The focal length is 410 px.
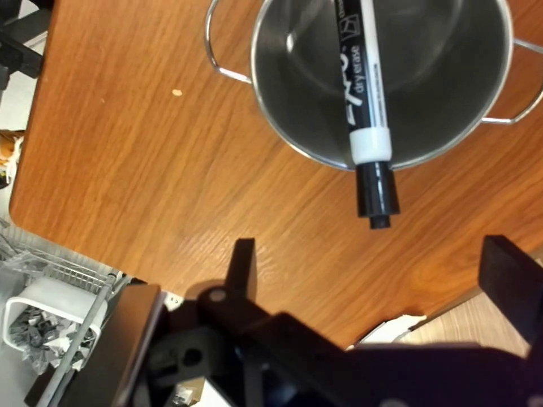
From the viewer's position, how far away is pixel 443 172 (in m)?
0.263

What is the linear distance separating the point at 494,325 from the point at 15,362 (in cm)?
179.2

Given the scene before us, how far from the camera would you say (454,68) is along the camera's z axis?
19.3 cm

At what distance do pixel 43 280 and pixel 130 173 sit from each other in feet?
4.296

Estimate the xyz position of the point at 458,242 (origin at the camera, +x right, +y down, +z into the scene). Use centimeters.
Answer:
(13.8, 2.9, 29.8)

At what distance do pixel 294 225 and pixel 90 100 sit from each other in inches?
6.29

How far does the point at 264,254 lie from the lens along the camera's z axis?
1.107ft

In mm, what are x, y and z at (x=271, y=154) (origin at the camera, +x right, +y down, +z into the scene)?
(0, -32, 275)

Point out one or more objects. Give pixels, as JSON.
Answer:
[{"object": "marker", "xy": [371, 113]}]

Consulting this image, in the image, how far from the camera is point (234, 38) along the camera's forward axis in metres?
0.230

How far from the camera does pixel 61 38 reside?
0.806ft

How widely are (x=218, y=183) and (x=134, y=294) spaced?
188 mm

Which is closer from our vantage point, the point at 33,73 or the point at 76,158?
the point at 33,73

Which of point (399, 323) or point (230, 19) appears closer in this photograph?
point (230, 19)

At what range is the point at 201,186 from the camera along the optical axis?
0.990 feet

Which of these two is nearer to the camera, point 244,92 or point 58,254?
point 244,92

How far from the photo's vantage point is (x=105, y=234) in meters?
0.349

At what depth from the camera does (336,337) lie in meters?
0.395
